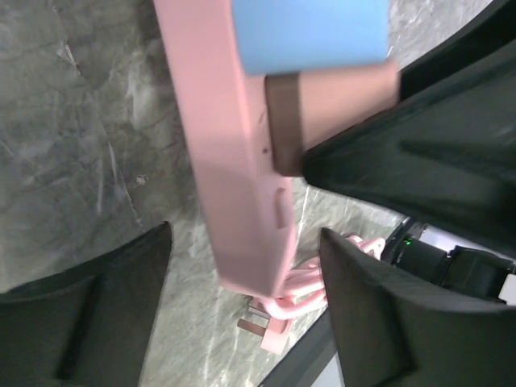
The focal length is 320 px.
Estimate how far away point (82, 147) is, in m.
0.121
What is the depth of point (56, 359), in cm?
6.7
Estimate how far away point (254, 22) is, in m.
0.092
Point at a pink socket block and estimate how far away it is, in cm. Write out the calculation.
Location: (246, 199)
Opposite edges: (190, 154), (268, 135)
Apparent size = √((268 - 190)² + (154 - 135)²) = 80 px
Real size ≈ 3.0 cm
Distance from the camera = focal length · real size / apparent size = 320 · 3.0 / 80 = 12.0 cm
